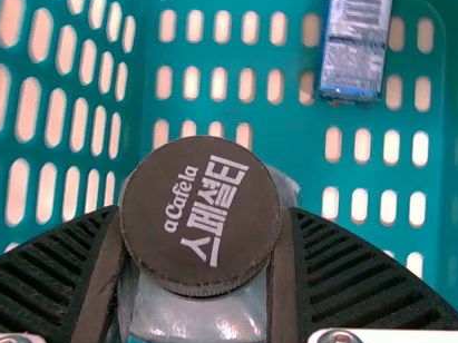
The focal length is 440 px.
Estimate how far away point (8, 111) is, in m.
0.163
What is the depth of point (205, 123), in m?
0.278
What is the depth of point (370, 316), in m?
0.083
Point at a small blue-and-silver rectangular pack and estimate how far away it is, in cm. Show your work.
Location: (356, 35)
Edges: (324, 31), (387, 38)
Size in pixels = √((387 − 324)² + (38 − 31)²) = 63 px
True size ≈ 3.6 cm
Distance from the camera = focal length × true size / size in pixels = 440 × 3.6 / 63 = 25.1 cm
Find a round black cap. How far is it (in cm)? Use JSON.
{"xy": [198, 213], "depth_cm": 10.6}
